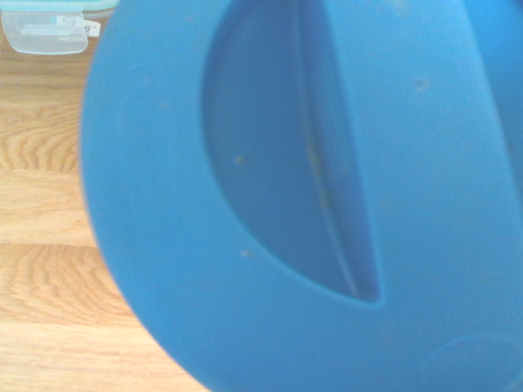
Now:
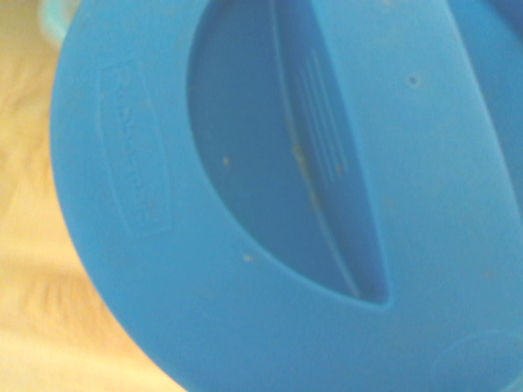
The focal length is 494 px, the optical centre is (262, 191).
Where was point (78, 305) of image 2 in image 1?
[68, 265]
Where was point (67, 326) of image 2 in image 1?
[59, 288]
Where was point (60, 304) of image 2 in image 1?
[47, 266]
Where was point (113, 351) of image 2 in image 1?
[113, 307]
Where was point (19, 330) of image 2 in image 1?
[8, 299]
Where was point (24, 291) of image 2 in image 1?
[6, 258]
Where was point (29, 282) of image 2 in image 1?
[10, 248]
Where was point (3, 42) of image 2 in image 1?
out of view
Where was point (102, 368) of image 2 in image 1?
[104, 327]
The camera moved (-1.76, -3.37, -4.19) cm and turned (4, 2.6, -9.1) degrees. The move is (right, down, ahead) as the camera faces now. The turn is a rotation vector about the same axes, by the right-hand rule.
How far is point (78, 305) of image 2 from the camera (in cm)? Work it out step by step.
Same point in image 1: (68, 265)
Lens distortion: small
Without the rotation = (68, 265) rotated by (-4, -2.6, 9.1) degrees = (27, 268)
Parallax in x = 27 - 78 = -51 px
Pixels from centre = 27 - 262 = -235 px
Depth = (focal length * move right - pixels from centre * move ahead) / parallax = (494 * (-1.76) - (-235) * (-4.19)) / (-51) = (-869.44 - 984.65) / (-51) = -1854.09 / (-51) = 36.4 cm
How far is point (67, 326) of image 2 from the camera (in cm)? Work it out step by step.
Same point in image 1: (59, 288)
Lens distortion: small
Without the rotation = (59, 288) rotated by (-4, -2.6, 9.1) degrees = (13, 290)
Parallax in x = 13 - 67 = -54 px
Pixels from centre = 13 - 262 = -249 px
Depth = (focal length * move right - pixels from centre * move ahead) / parallax = (494 * (-1.76) - (-249) * (-4.19)) / (-54) = (-869.44 - 1043.31) / (-54) = -1912.75 / (-54) = 35.4 cm
